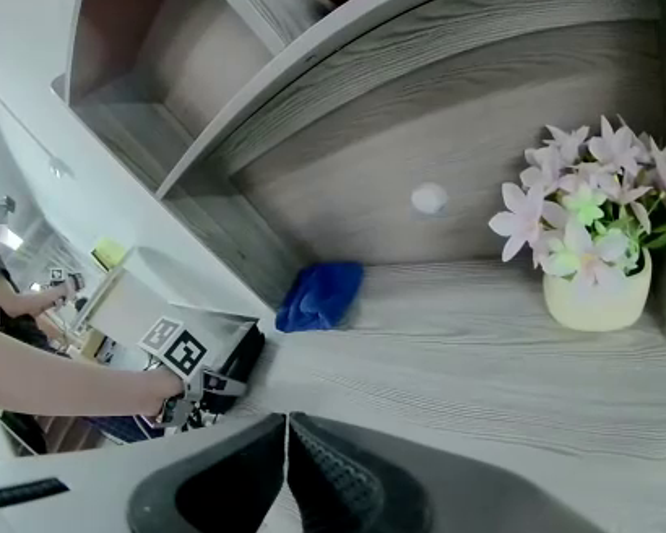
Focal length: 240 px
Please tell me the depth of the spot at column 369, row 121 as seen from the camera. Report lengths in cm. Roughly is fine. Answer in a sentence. The distance between the lens and the spot at column 369, row 121 is 29 centimeters.
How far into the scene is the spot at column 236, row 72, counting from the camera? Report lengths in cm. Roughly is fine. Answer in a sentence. The camera is separated from the spot at column 236, row 72 by 27 centimeters.
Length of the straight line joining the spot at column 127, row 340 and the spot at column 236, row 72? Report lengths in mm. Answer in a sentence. The spot at column 236, row 72 lies at a distance from the spot at column 127, row 340 of about 1113 millimeters.
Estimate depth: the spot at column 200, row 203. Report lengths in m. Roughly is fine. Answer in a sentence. In camera coordinates, the spot at column 200, row 203 has a depth of 0.38 meters.
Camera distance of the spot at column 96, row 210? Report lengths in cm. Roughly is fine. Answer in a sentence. The spot at column 96, row 210 appears at a camera distance of 101 centimeters.
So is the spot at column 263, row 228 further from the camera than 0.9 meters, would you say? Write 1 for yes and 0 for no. 0
